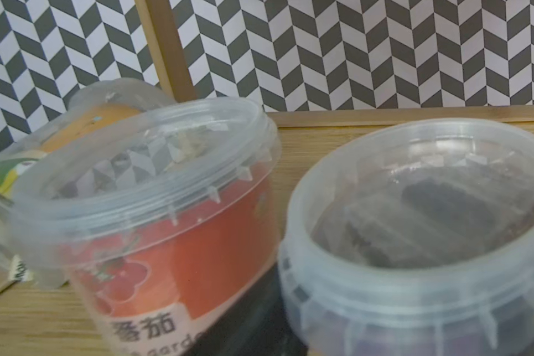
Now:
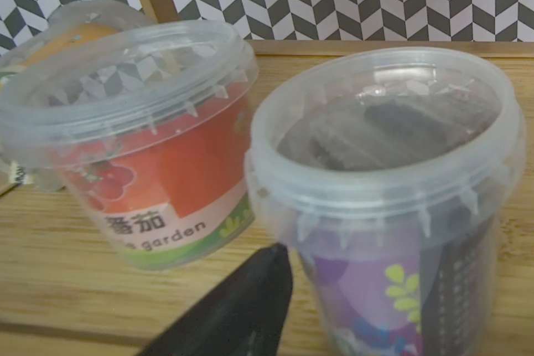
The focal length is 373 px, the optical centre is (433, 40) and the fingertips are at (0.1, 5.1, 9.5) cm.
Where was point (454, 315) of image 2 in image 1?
out of view
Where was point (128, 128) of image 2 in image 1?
[147, 219]
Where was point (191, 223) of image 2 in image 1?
[203, 326]
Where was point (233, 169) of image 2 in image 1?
[251, 259]
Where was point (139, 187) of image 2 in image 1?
[151, 285]
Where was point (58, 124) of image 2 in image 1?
[75, 218]
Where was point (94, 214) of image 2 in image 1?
[99, 318]
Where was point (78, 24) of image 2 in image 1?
[98, 105]
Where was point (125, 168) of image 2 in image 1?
[140, 264]
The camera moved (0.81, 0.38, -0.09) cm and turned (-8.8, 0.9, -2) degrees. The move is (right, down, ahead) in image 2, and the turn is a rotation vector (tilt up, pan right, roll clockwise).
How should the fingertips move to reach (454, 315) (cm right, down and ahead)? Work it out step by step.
In image 1: out of view, so can't triangulate
Depth ≈ 9.5 cm
Right of the camera ≈ 0.5 cm
Down from the camera ≈ 6.6 cm
Offset = (right, down, depth) - fingertips = (0.5, 6.6, 9.5) - (0.1, 5.1, 9.5) = (0.4, 1.5, 0.0) cm
If I closed now, would that point be between the fingertips? maybe
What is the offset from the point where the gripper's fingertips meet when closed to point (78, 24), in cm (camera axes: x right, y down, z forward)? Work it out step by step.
In image 1: (98, 105)
Lens distortion: small, but non-square pixels can throw off triangulation
Depth ≈ 18.7 cm
Right of the camera ≈ -18.0 cm
Down from the camera ≈ -0.7 cm
Offset = (right, down, depth) - fingertips = (-18.0, -0.7, 18.7) - (0.1, 5.1, 9.5) = (-18.1, -5.8, 9.2) cm
If I closed now, would that point be between the fingertips? no
